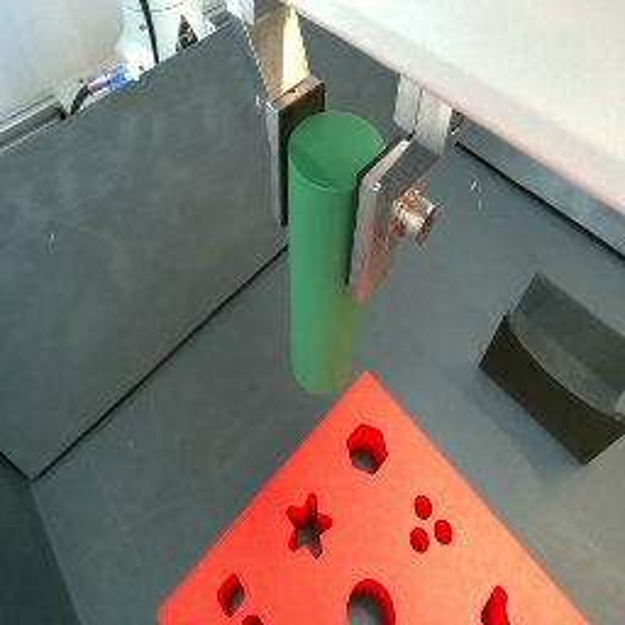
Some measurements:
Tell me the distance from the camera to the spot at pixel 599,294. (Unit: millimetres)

Approximately 458 mm.

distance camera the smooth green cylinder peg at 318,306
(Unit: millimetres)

Approximately 159 mm.

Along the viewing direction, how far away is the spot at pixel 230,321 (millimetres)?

Approximately 453 mm.

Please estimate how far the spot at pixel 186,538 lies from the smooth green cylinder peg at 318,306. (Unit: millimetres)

Approximately 270 mm.

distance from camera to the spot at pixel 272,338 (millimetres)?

Approximately 441 mm.

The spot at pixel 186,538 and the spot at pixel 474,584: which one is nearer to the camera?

The spot at pixel 474,584.

